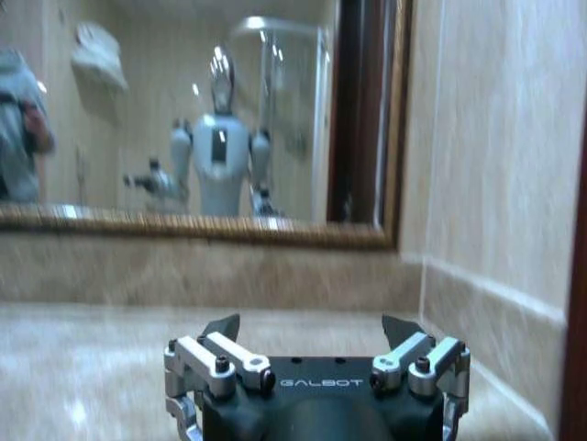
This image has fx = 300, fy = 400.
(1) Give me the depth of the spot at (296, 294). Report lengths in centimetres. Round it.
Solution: 64
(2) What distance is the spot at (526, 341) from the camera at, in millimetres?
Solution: 417
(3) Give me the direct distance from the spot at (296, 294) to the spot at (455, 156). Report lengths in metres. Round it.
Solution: 0.38
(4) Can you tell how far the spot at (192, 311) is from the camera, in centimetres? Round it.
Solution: 61
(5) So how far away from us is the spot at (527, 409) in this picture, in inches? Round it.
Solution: 16
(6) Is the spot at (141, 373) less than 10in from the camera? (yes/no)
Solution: No
